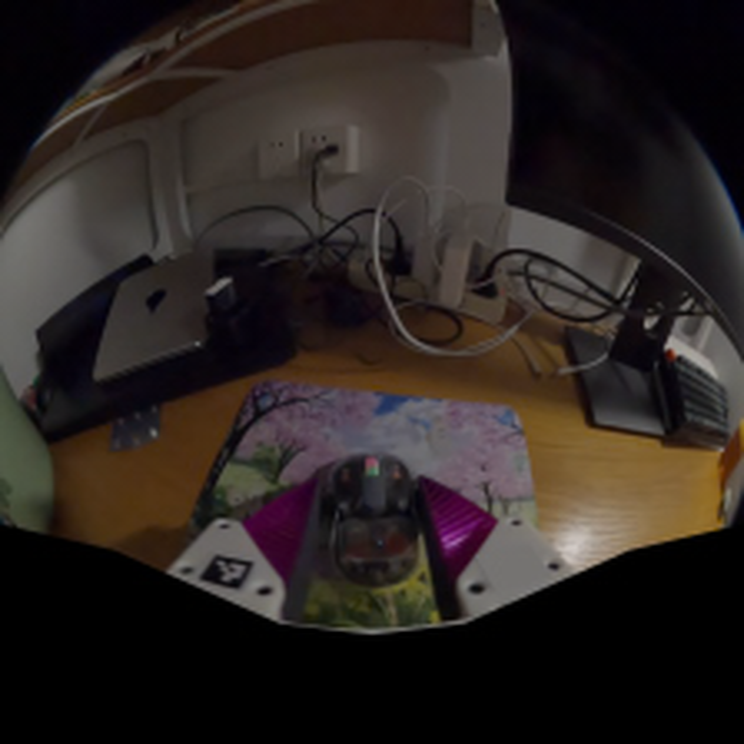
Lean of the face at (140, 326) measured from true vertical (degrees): 84°
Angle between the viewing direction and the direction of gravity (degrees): 46°
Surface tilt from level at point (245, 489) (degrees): 1°
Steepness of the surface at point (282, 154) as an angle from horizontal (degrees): 89°
